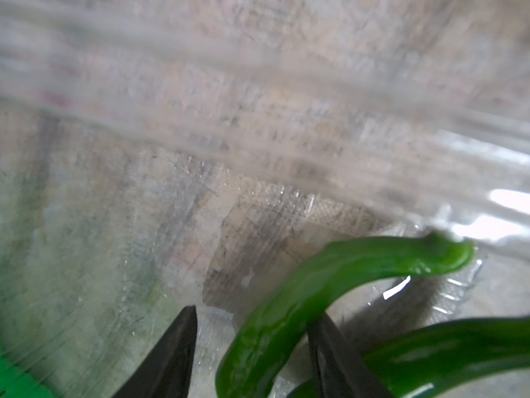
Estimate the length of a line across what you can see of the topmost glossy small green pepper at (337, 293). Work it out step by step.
Actual size ≈ 8.9 cm
Opposite edges: (216, 374), (422, 237)
Size in pixels = sqrt((422 - 216)^2 + (374 - 237)^2) = 247 px
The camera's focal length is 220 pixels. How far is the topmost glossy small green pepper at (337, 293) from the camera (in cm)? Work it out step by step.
Depth = focal length * actual size / size in pixels = 220 * 8.9 / 247 = 7.9 cm
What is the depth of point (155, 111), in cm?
9.2
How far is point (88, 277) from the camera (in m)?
0.118
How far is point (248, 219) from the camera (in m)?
0.093
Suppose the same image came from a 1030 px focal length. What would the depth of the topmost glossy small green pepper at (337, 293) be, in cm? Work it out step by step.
Depth = focal length * actual size / size in pixels = 1030 * 8.9 / 247 = 37.1 cm
